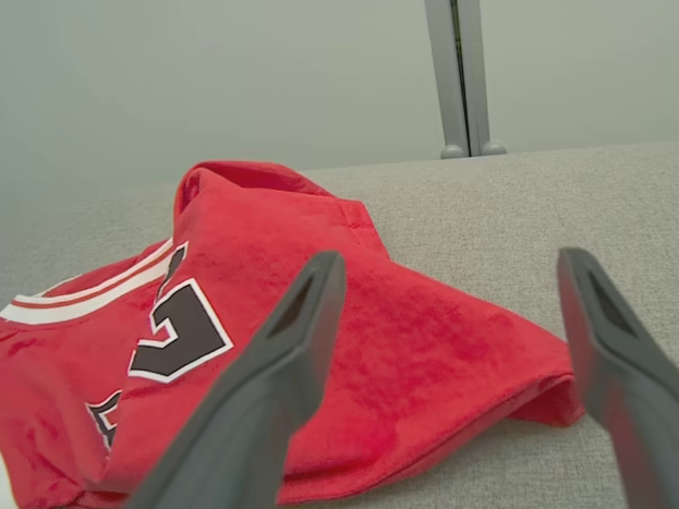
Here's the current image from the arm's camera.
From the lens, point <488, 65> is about 0.763 m away.
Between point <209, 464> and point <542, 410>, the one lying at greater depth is point <542, 410>.
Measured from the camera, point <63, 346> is 0.353 m away.
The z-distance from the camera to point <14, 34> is 0.936 m.
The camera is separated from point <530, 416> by 0.232 m.
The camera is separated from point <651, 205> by 0.345 m.
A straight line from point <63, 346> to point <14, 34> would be 0.802 m long.
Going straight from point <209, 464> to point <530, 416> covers 0.198 m.
